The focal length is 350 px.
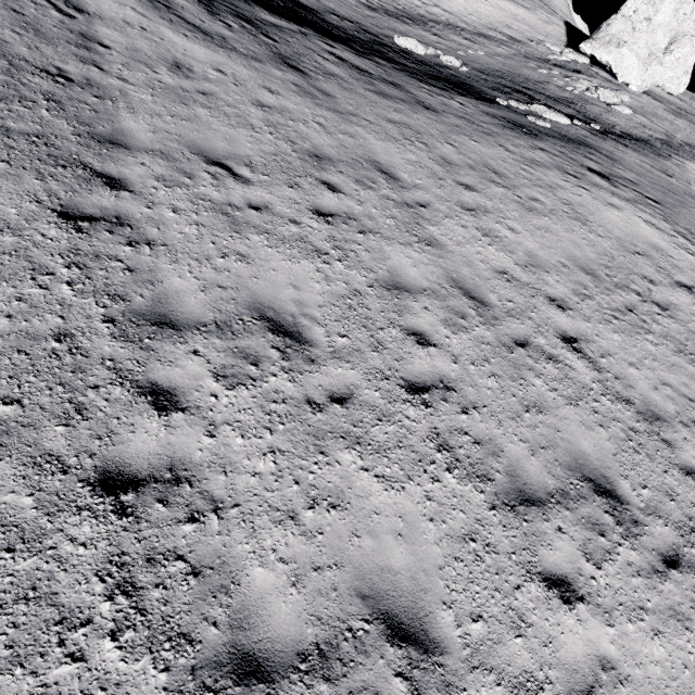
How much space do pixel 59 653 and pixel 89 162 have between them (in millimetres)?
6792

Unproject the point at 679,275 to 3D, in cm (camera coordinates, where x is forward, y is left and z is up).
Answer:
(1063, -1015, 221)

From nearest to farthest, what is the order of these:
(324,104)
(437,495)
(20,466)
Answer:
(20,466) → (437,495) → (324,104)

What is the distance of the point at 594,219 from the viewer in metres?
10.8

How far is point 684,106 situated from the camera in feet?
123

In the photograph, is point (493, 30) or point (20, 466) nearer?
point (20, 466)

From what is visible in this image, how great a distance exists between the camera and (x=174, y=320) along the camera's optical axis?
16.2ft

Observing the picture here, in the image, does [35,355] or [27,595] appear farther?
[35,355]

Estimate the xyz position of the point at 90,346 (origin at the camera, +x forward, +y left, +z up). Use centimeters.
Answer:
(436, 322, 1)

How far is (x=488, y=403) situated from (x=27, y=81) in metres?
10.3

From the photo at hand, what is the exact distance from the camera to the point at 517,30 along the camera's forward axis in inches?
1302

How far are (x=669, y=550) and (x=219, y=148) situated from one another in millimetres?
10993

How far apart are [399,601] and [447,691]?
953 mm

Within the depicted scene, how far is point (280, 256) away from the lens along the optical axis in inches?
244

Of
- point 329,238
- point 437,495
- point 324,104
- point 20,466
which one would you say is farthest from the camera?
point 324,104

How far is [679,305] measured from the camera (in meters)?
9.70

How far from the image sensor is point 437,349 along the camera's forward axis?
6.25m

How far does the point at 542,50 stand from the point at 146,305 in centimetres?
4192

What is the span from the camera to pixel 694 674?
4.71 metres

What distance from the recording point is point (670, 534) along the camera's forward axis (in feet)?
18.9

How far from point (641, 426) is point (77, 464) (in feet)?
30.1

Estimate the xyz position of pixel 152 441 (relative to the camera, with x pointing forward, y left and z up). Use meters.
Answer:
(4.06, 2.28, -1.10)

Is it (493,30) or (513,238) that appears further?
(493,30)
